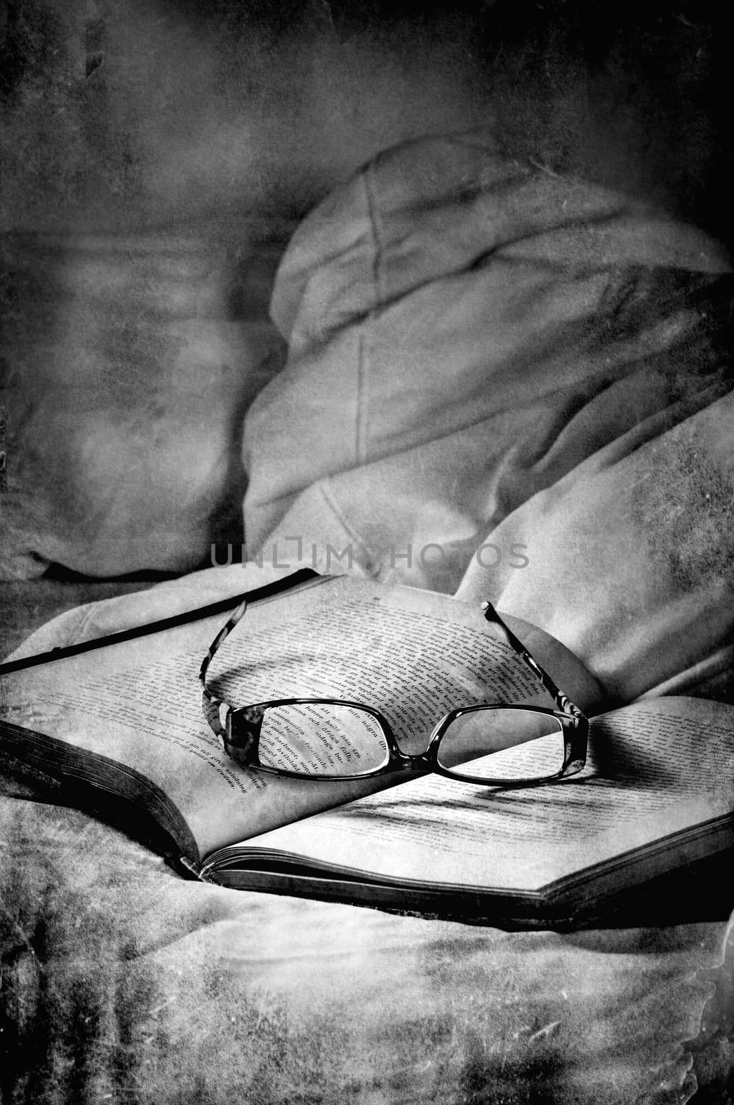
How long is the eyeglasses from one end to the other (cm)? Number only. 13.5
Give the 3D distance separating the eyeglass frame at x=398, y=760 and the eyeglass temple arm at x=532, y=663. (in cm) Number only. 7.6
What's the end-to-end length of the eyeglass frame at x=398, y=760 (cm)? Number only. 13.4
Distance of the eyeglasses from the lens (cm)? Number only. 48.0
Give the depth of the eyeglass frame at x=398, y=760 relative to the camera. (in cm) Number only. 46.9
